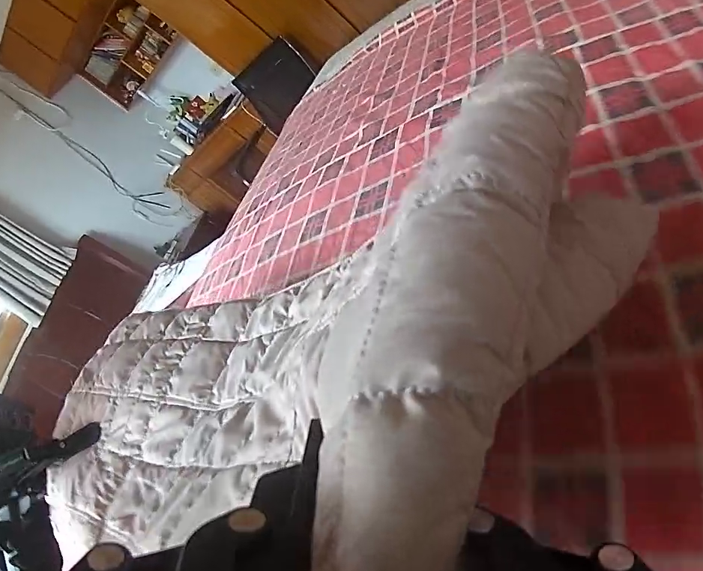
I'd like the distance from the camera to the spot at <146, 157>. No need to be exact. Reply in plain English. Judging by eye, the spot at <146, 157> is 328 cm from the camera.
The spot at <644, 381> or the spot at <342, 44>, which one's closer? Reply in plain English. Of the spot at <342, 44> and the spot at <644, 381>, nearest the camera position is the spot at <644, 381>.
Estimate the true distance between the spot at <644, 381> and the spot at <302, 144>. No need to be exact. Reply in plain English. The 3D distance between the spot at <644, 381> and the spot at <302, 144> comes to 76 cm.
I'm wondering how far the spot at <342, 44> is from the spot at <176, 134>. No need to be exact. Reply in plain English. The Euclidean distance from the spot at <176, 134> to the spot at <342, 44> measures 171 cm.
